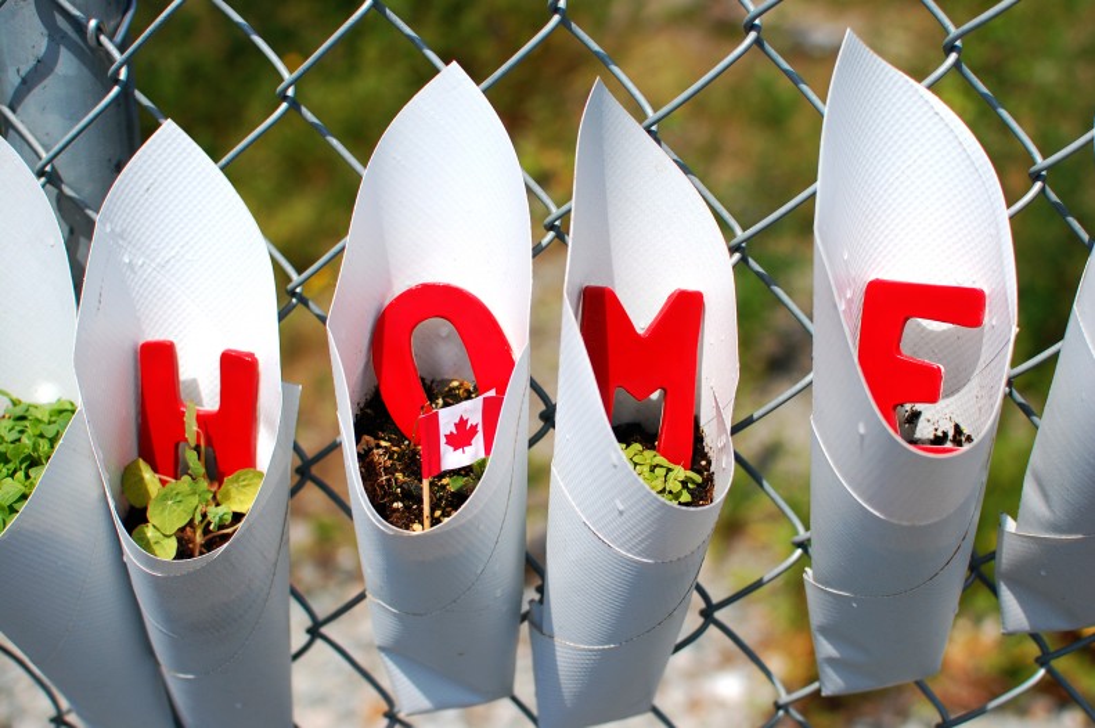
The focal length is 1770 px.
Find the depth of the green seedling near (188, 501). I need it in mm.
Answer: About 606 mm
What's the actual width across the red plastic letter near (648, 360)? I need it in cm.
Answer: About 4.1 cm
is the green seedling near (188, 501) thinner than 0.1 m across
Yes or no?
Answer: Yes
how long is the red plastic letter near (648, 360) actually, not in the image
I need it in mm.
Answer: About 65 mm
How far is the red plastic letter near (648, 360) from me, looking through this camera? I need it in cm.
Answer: About 60.0 cm
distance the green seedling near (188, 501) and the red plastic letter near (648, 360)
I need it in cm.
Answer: About 16.4 cm
